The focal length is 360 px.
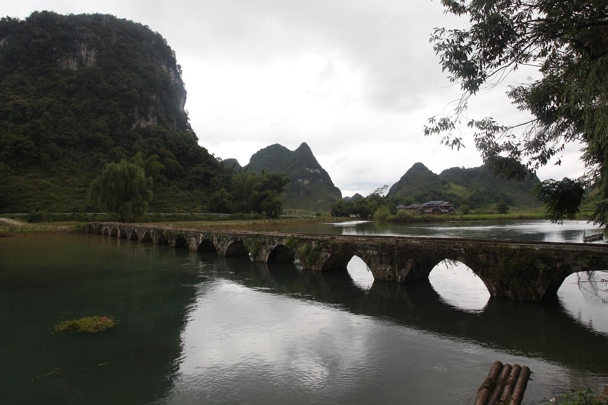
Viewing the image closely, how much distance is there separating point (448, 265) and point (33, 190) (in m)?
75.2

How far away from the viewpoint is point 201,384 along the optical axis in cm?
897

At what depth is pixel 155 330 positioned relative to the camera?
12659mm

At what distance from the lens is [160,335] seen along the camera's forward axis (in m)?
12.2

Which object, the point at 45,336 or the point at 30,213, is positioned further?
the point at 30,213

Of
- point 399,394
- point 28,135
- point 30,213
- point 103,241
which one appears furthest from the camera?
point 28,135

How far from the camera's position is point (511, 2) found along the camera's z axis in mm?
8579

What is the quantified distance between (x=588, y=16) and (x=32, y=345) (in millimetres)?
17273

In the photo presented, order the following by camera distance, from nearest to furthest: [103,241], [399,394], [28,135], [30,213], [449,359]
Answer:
[399,394], [449,359], [103,241], [30,213], [28,135]

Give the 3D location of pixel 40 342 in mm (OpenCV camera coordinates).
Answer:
(-8028, 4239, 11779)

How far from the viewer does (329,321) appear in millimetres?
13382

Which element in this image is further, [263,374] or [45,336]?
[45,336]

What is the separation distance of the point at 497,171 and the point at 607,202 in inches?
150

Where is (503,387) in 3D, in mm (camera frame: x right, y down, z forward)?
(3850, 3555, 7002)

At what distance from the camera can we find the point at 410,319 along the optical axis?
13085 millimetres

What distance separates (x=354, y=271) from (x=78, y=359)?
15.9m

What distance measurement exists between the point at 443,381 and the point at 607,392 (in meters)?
3.15

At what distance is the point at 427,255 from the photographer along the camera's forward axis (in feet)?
51.9

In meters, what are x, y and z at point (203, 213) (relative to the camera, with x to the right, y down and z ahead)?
(-20.53, 2.11, 76.37)

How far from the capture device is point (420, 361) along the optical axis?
31.6 ft

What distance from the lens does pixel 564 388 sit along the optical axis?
25.5ft

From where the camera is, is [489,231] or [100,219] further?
[100,219]

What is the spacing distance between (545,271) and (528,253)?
0.81m
